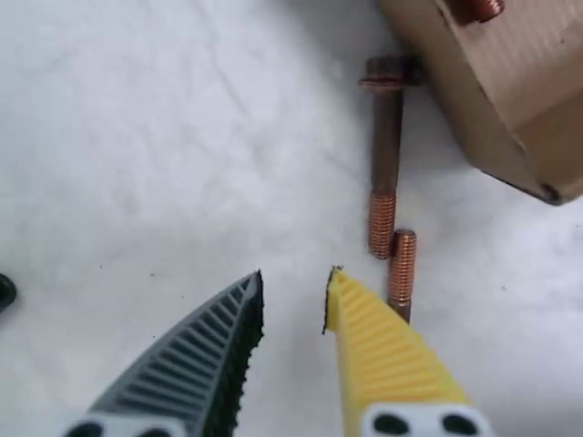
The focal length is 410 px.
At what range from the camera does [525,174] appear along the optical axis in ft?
0.39

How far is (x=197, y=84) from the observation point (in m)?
0.17

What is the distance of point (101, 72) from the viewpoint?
0.17 m

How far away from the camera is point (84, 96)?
17.4cm

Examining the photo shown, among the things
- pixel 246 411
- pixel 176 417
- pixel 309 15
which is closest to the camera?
pixel 176 417

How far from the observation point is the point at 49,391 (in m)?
0.21

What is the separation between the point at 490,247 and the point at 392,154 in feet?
0.21

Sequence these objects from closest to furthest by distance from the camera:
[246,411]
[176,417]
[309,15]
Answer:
[176,417] → [309,15] → [246,411]

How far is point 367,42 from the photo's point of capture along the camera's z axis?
0.16 meters

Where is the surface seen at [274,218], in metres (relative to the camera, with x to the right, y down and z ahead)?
(-0.008, -0.001, 0.182)

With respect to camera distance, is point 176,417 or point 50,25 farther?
point 50,25

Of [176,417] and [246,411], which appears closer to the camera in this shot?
[176,417]

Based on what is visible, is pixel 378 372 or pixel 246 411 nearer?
pixel 378 372

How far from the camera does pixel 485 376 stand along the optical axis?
0.19 meters

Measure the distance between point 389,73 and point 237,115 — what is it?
0.207 ft

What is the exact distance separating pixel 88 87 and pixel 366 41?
11.6 centimetres

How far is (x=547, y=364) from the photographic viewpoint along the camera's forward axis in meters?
0.19

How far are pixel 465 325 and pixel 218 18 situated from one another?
170mm

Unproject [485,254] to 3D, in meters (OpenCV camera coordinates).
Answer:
(0.085, 0.015, 0.181)

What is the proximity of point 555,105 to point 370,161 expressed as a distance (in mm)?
74

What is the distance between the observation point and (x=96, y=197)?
0.18 m

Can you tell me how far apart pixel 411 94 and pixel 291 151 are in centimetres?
5.4

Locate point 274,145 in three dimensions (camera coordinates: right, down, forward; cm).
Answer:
(-0.8, -3.2, 17.4)
